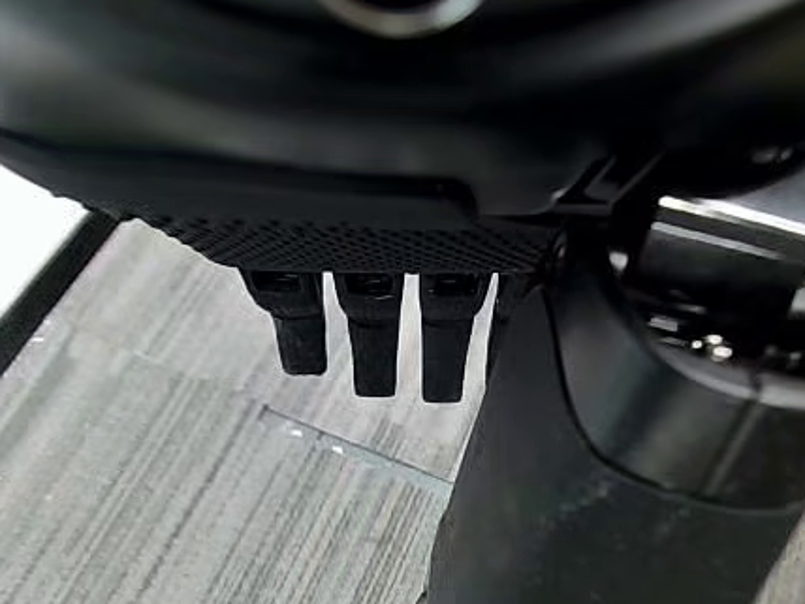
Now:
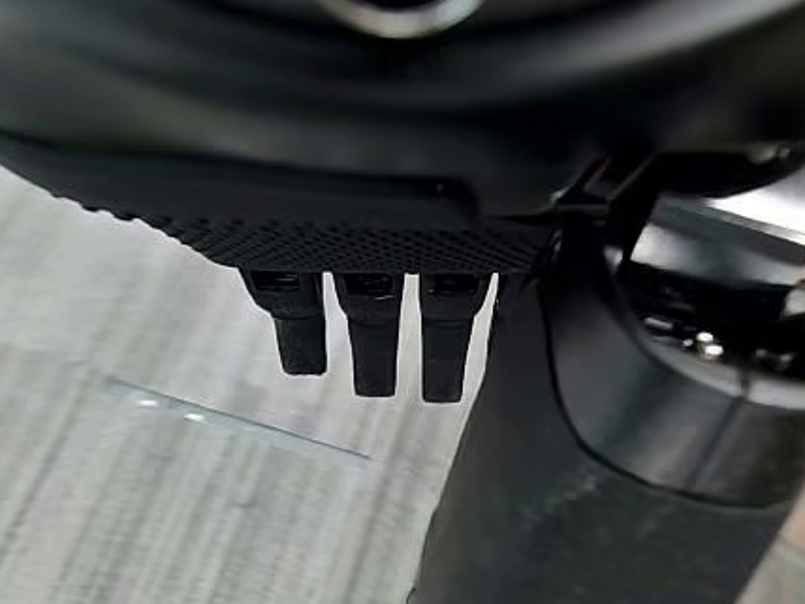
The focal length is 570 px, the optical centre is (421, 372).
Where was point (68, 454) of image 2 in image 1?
[223, 475]
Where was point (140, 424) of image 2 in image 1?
[288, 452]
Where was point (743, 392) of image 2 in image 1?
on the gripper
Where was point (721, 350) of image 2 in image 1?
on the gripper
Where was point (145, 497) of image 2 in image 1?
[286, 523]
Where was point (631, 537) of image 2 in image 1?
on the gripper
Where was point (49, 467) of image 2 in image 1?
[206, 486]
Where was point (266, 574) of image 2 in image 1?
out of view
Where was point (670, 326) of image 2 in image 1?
on the gripper
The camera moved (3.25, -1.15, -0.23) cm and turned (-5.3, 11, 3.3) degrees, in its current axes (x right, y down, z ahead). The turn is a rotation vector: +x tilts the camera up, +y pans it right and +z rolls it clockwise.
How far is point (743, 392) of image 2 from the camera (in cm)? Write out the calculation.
Same point in image 1: it moves with the camera, so can't triangulate
Depth by eye ≈ 6.2 cm
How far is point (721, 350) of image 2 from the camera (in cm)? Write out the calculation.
Same point in image 1: it moves with the camera, so can't triangulate
Depth by eye ≈ 6.6 cm
